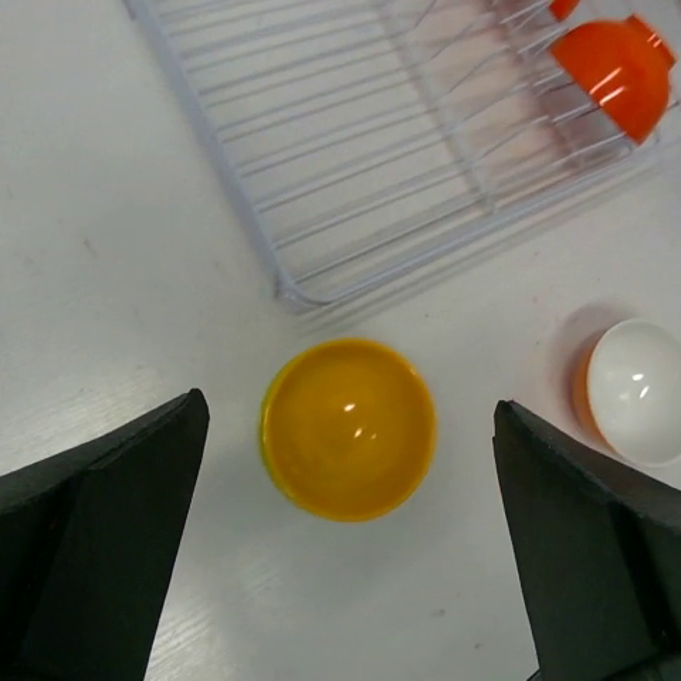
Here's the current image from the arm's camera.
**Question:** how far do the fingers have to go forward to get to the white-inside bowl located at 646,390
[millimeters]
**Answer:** 201 mm

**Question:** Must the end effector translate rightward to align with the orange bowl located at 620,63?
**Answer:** yep

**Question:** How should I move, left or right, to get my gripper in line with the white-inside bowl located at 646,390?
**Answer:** right

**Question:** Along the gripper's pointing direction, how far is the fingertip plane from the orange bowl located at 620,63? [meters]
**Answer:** 0.344 m

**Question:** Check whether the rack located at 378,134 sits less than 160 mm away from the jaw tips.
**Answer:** nope

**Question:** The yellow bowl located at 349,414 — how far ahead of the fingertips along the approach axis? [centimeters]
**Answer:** 12.2 cm

